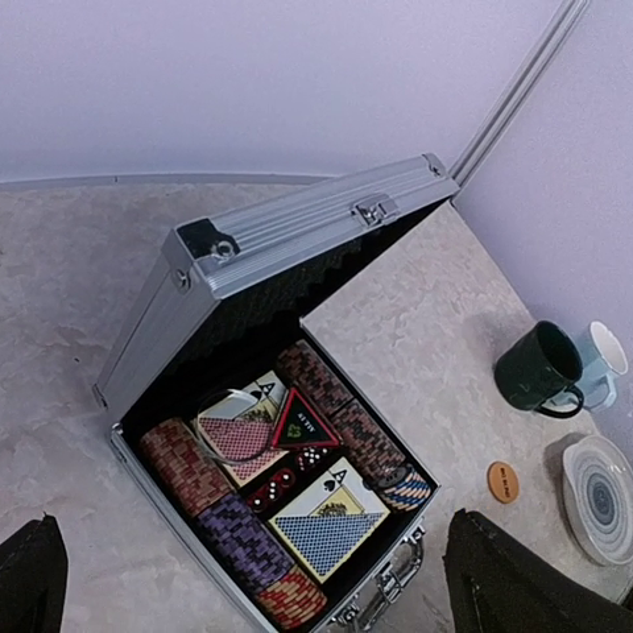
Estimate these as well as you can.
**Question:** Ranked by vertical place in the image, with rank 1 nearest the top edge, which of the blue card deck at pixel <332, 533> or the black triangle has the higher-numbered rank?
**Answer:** the blue card deck

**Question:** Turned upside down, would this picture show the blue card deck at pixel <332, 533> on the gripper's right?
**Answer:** no

